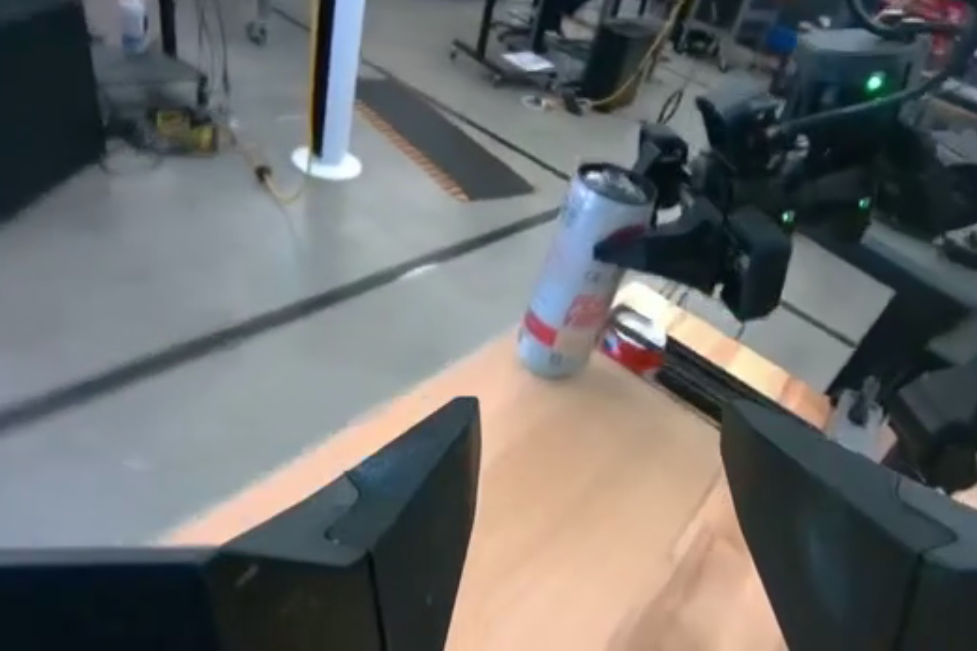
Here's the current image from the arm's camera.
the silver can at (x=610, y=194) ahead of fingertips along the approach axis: 0.291 m
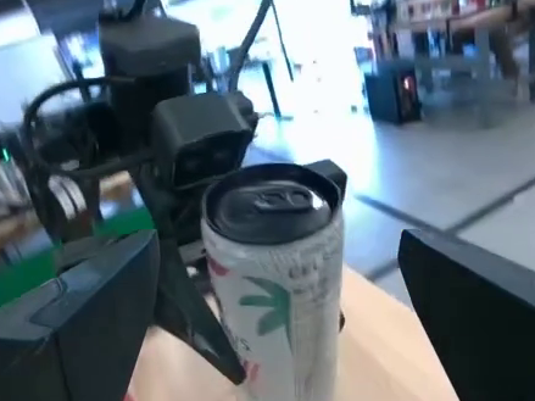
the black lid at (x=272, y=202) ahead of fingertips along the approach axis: 0.049 m
